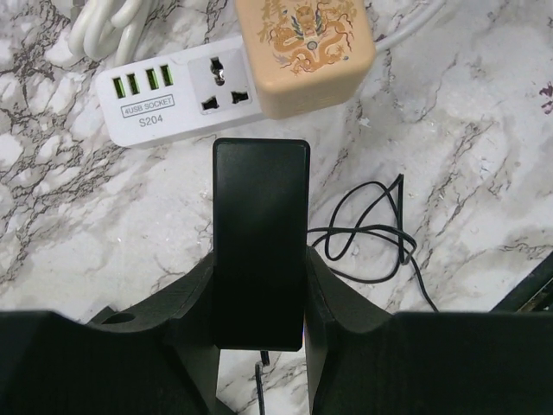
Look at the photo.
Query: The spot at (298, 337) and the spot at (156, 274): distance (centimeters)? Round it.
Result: A string stretched from the spot at (298, 337) to the spot at (156, 274) would measure 18cm.
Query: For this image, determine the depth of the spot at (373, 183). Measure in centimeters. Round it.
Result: In this image, the depth of the spot at (373, 183) is roughly 25cm.
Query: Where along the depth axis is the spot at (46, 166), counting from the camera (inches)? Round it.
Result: Seen from the camera, the spot at (46, 166) lies at a depth of 10in.
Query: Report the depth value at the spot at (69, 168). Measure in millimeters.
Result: Measured from the camera, the spot at (69, 168) is 249mm away.
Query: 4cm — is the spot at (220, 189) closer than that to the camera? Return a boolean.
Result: false
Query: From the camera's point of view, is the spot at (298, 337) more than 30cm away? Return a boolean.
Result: false
